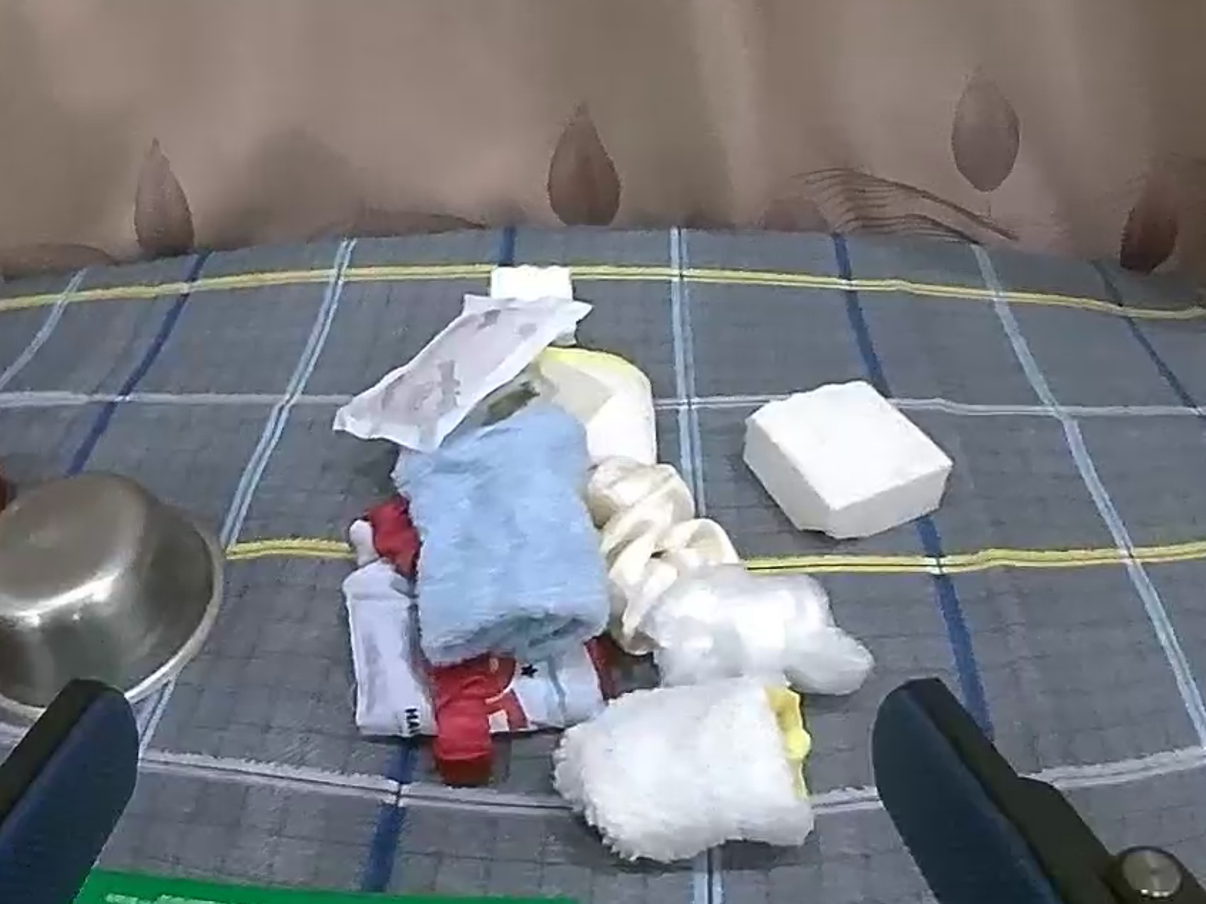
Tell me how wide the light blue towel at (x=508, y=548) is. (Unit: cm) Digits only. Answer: 6.2
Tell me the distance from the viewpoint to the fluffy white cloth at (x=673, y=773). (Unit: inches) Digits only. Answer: 9.3
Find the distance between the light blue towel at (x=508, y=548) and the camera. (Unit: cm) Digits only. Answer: 28.7
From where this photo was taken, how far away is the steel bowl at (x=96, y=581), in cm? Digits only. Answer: 31.2
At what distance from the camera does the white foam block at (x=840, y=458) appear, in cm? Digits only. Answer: 35.6
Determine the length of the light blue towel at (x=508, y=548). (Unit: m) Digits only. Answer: 0.088
